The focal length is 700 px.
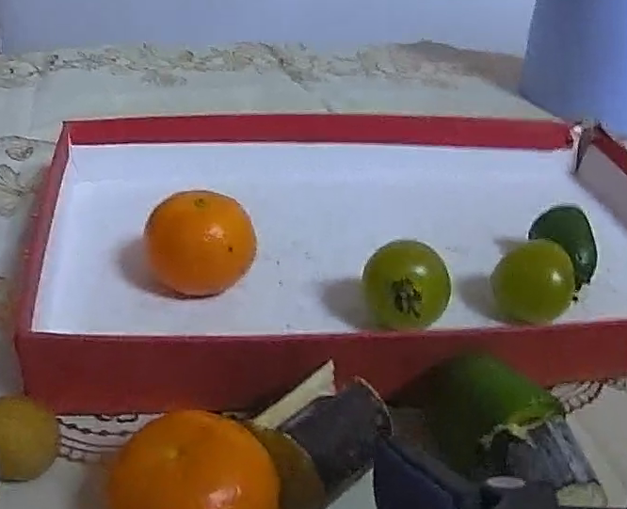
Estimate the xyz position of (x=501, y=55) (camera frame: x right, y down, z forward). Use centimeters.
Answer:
(20.3, -20.7, 70.6)

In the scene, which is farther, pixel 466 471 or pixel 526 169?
pixel 526 169

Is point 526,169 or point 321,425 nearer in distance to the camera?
point 321,425

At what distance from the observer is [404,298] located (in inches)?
9.91

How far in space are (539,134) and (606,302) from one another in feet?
0.463

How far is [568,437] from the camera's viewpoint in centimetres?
18.4

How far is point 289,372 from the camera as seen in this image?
8.37 inches

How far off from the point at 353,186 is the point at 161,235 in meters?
0.142

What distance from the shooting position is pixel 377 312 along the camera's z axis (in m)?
0.262

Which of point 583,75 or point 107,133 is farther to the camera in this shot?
point 583,75

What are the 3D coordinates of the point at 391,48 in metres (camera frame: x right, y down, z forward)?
(0.083, -0.208, 0.693)

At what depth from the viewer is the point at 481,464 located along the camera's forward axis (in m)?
0.187

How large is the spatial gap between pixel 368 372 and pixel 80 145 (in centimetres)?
20.9

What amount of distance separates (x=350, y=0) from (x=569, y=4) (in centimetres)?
65.1

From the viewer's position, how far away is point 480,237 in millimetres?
344

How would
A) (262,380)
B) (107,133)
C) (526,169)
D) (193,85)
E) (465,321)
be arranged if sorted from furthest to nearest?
1. (193,85)
2. (526,169)
3. (107,133)
4. (465,321)
5. (262,380)

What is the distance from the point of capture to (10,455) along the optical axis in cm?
17.5

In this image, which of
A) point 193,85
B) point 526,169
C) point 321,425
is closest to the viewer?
point 321,425

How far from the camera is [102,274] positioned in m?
0.281

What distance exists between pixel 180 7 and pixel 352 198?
92.0cm

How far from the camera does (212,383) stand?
210mm

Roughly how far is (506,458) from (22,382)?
0.474 feet

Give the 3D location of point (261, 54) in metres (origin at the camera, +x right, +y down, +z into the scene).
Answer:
(-0.044, -0.182, 0.619)
